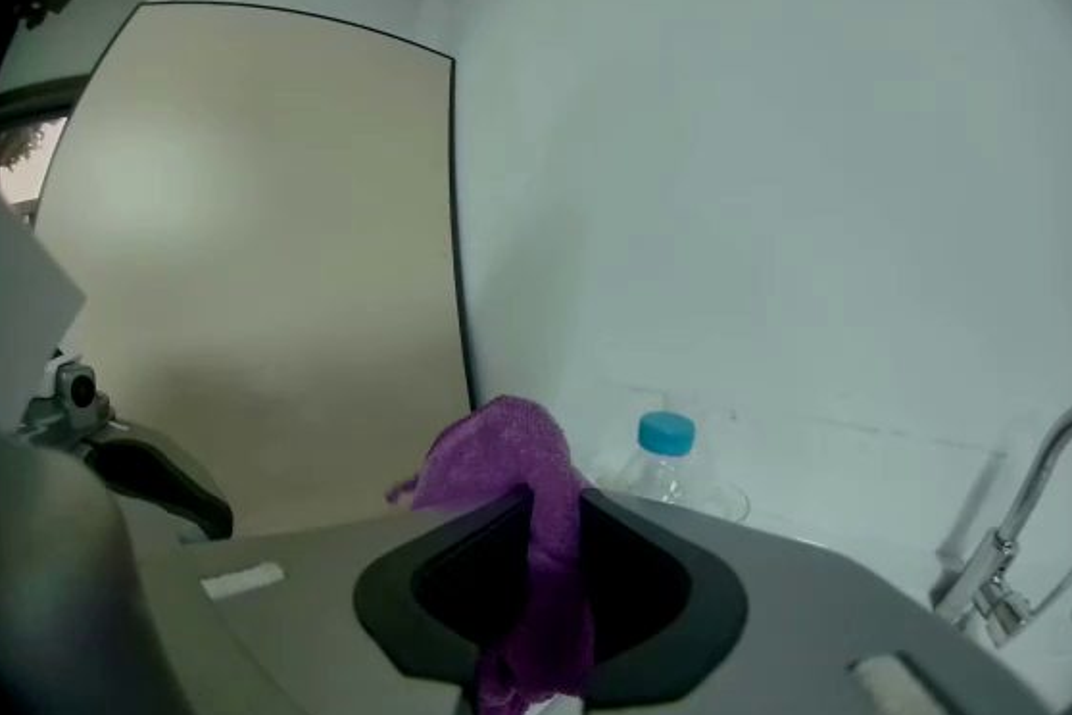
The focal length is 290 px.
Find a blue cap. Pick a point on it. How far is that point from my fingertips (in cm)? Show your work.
Where the fingertips would meet: at (549, 487), depth ≈ 10.7 cm
Blue cap: at (667, 435), depth ≈ 14.7 cm
Ahead = object depth - fingertip depth = 14.7 - 10.7 = 4.0 cm
Right of the fingertips ≈ 6.1 cm
Down from the fingertips ≈ -0.8 cm
Total distance = √(ahead² + right² + down²) = √(4.0² + 6.1² + (-0.8)²) = 7.3 cm
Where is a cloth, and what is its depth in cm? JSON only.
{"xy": [510, 444], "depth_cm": 11.0}
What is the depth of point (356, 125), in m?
0.45
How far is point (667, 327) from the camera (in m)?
0.35
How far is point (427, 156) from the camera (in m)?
0.57
